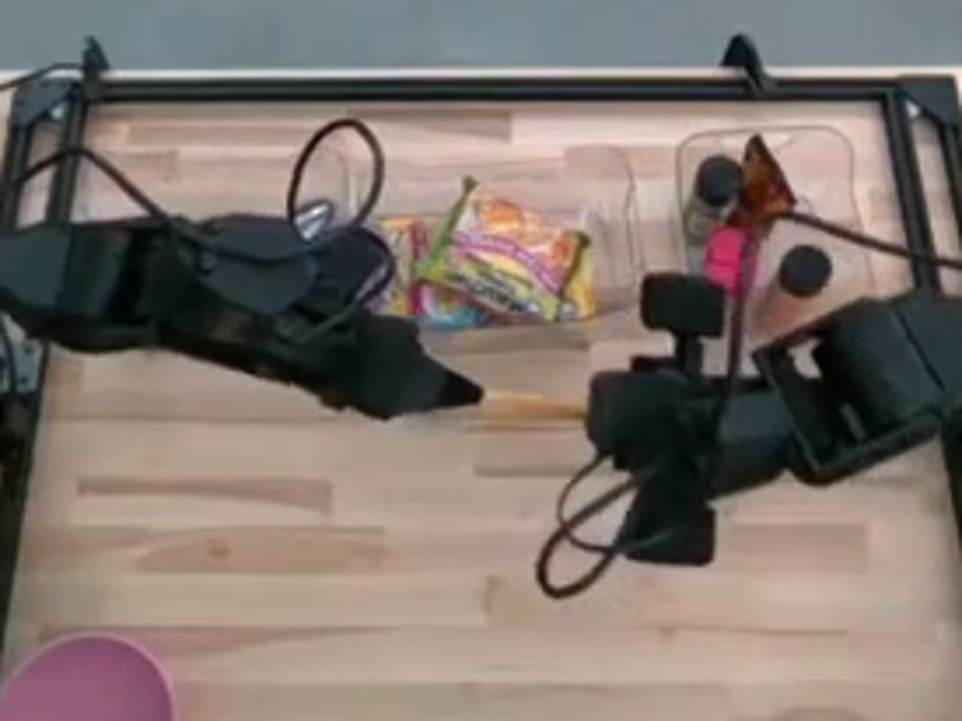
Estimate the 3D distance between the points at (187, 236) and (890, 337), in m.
0.379
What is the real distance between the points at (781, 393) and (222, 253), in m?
0.315
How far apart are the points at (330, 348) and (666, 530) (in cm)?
24.0
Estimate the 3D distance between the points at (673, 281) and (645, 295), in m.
0.022
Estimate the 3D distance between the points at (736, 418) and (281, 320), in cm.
28.5
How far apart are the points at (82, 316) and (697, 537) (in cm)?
40.5
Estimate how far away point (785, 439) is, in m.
0.600
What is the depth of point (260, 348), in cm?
69.3
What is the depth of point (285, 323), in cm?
69.7
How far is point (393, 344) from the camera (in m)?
0.654
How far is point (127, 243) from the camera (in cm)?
67.3
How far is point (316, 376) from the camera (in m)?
0.710
